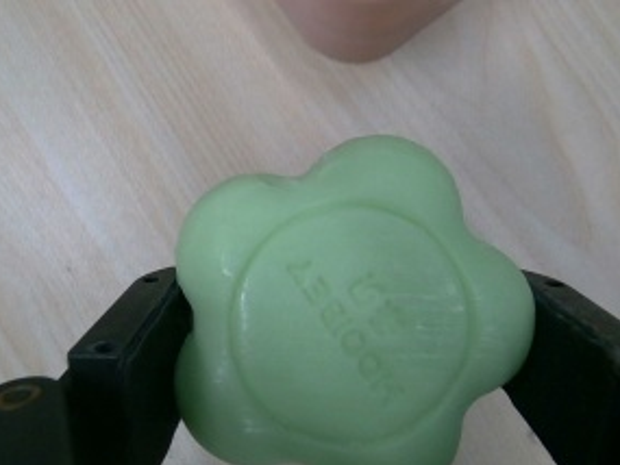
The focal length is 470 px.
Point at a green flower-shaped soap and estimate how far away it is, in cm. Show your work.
Location: (364, 309)
Endpoints: (194, 320), (531, 320)
Apparent span = 531 - 194 = 337 px
True span ≈ 5.6 cm
Distance = focal length * true span / apparent span = 470 * 5.6 / 337 = 7.8 cm
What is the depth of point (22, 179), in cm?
15.0
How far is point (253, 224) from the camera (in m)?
0.074
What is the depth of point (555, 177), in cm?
15.4
